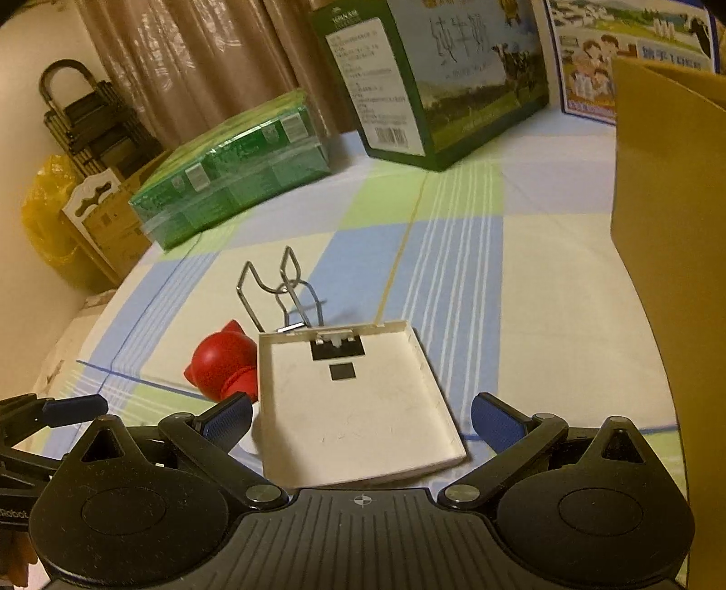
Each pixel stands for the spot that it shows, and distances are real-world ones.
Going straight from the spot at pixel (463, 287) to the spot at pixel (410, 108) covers 7 inches.
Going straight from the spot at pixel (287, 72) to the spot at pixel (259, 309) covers 49 inches.
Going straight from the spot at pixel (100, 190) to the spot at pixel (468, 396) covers 62 inches.
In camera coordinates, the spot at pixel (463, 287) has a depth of 8 inches.
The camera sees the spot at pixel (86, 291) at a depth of 48 inches.
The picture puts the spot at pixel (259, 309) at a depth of 10 inches.
